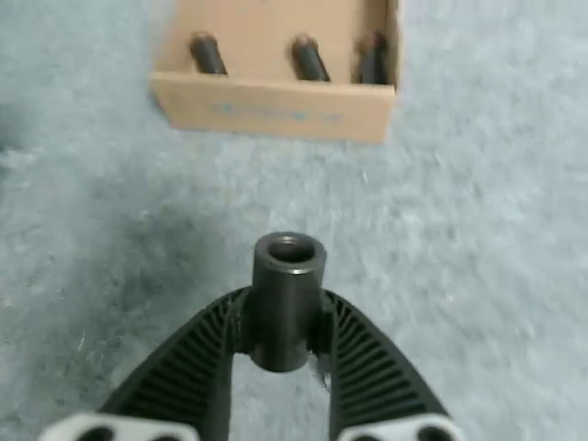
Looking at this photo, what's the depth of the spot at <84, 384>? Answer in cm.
Roughly 22.9 cm.
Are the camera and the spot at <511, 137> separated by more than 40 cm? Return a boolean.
False
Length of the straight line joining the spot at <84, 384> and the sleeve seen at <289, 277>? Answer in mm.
Estimated: 188 mm.
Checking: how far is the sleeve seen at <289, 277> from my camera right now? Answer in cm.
About 10.4 cm.
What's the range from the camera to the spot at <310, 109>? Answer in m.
Around 0.263 m.
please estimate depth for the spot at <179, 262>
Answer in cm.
25.6 cm.
